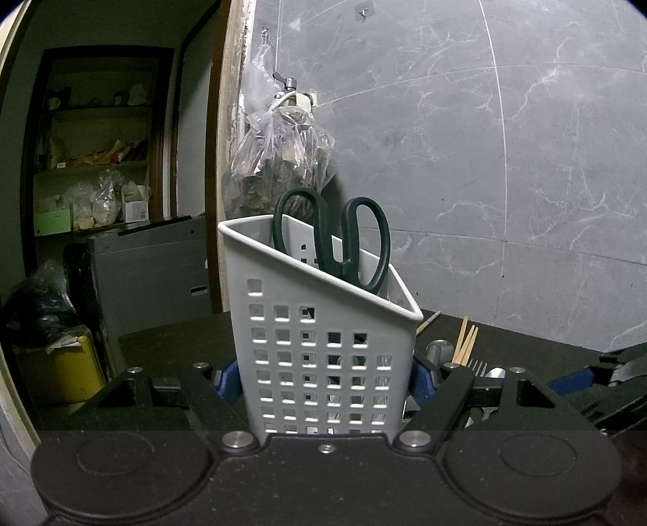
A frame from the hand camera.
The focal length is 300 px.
[request] Identify the one closer to the camera: the point at column 276, row 331 or the point at column 488, row 116. Reply in plain English.
[reply] The point at column 276, row 331 is closer to the camera.
[request] Which sits closer to the camera, the point at column 91, row 128 or the point at column 211, row 423, in this frame? Reply in plain English.
[reply] The point at column 211, row 423, it seems.
[request] Seen from the camera, which is farther off, the point at column 329, row 19 or the point at column 504, row 311? Reply in plain English.
[reply] The point at column 329, row 19 is deeper.
